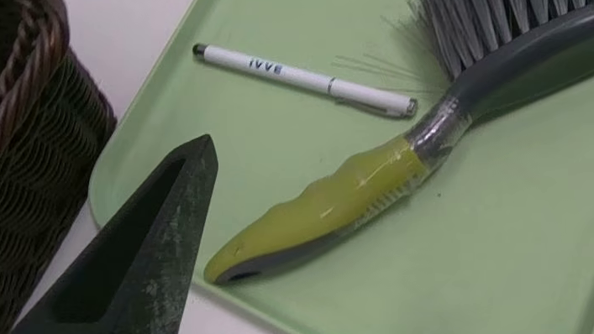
- How far off is pixel (234, 286) from whoever took this picture, in centimetres? Digits only.
= 27.7
- Is pixel (231, 13) nearer the camera than pixel (575, 122) is? Return a boolean.
= False
- Pixel (44, 45) or pixel (221, 123), which one's closer?
= pixel (44, 45)
